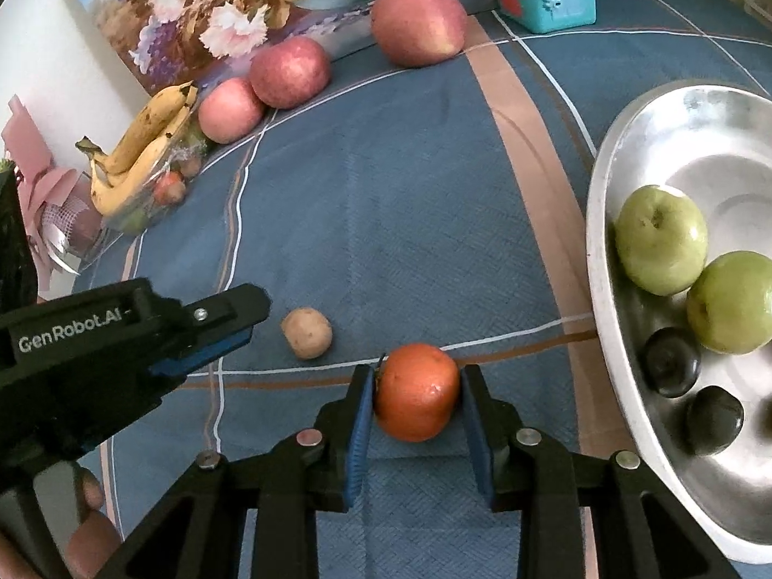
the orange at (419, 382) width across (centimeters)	2.8
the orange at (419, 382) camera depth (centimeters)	11.1
